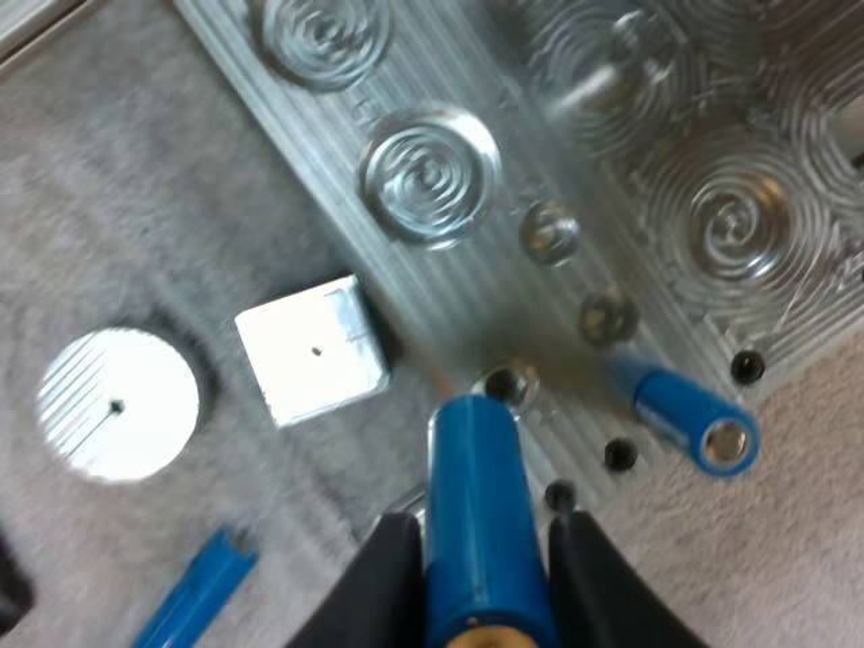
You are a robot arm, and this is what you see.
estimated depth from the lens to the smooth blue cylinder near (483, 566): 4.0 in.
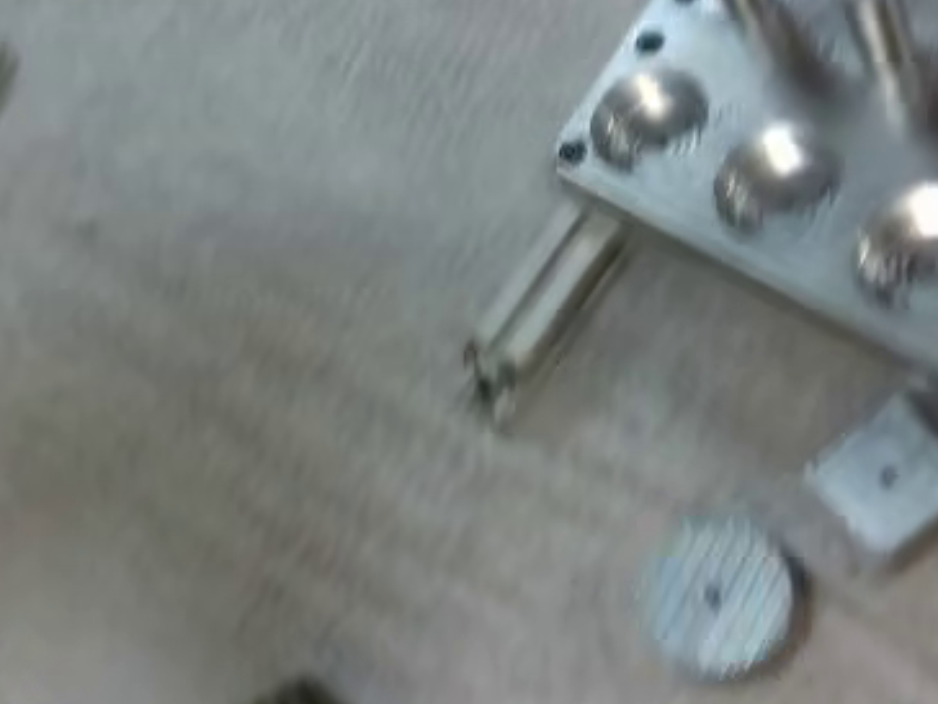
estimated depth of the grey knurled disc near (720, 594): 19.7 in.
